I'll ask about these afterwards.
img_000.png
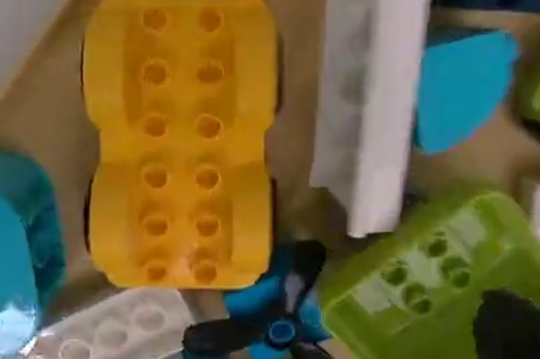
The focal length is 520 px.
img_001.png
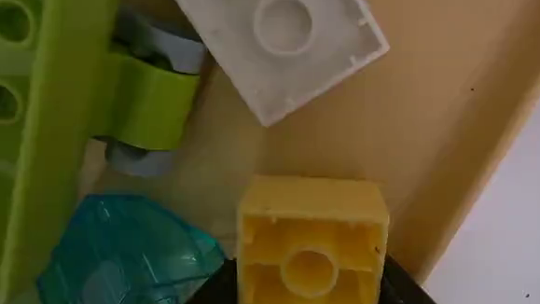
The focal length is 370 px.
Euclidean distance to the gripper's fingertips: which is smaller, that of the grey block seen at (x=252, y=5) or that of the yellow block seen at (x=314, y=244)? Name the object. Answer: yellow block
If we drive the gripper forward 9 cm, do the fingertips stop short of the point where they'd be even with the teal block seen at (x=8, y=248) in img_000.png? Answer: no
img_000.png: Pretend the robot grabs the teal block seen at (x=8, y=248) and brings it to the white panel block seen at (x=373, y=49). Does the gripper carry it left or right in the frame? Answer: right
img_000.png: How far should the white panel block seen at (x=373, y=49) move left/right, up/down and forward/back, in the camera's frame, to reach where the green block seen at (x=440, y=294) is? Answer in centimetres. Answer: right: 3.5, down: 8.0, forward: 4.1
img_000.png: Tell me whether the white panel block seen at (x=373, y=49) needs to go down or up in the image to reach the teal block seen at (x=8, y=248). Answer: down
